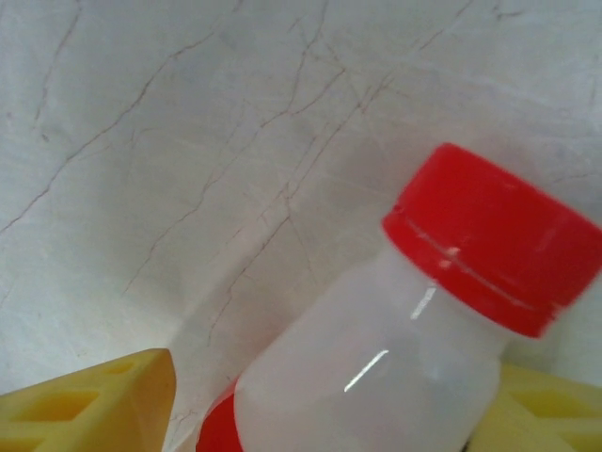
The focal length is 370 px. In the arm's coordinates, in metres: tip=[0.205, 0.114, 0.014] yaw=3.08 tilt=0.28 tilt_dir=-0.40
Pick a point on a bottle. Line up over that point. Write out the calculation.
Bottle: pixel (388, 366)
Going straight down, the gripper lands at: (302, 366)
Error right in the picture ≈ 0.020 m
Error up in the picture ≈ 0.018 m
Picture right, in the arm's axes = (cos(yaw), sin(yaw)) = (cos(3.08), sin(3.08)) = (-0.998, 0.062)
Picture up, in the arm's axes = (-sin(yaw), cos(yaw)) = (-0.062, -0.998)
Move = error right × picture right + error up × picture up = 0.020 × (-0.998, 0.062) + 0.018 × (-0.062, -0.998) = (-0.021, -0.017) m
Goal = tip + move = (0.205, 0.114) + (-0.021, -0.017) = (0.184, 0.097) m
Distance to move = √((-0.021)² + (-0.017)²) = 0.027 m
Already lined up (within 0.02 m)? 0.027 ≥ 0.02, so no
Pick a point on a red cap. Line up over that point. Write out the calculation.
Red cap: pixel (502, 245)
Going straight down, the gripper lands at: (302, 366)
Error right in the picture ≈ 0.035 m
Error up in the picture ≈ 0.042 m
Picture right, in the arm's axes = (cos(yaw), sin(yaw)) = (cos(3.08), sin(3.08)) = (-0.998, 0.062)
Picture up, in the arm's axes = (-sin(yaw), cos(yaw)) = (-0.062, -0.998)
Move = error right × picture right + error up × picture up = 0.035 × (-0.998, 0.062) + 0.042 × (-0.062, -0.998) = (-0.038, -0.040) m
Goal = tip + move = (0.205, 0.114) + (-0.038, -0.040) = (0.167, 0.074) m
Distance to move = √((-0.038)² + (-0.040)²) = 0.055 m
Already lined up (within 0.02 m)? 0.055 ≥ 0.02, so no
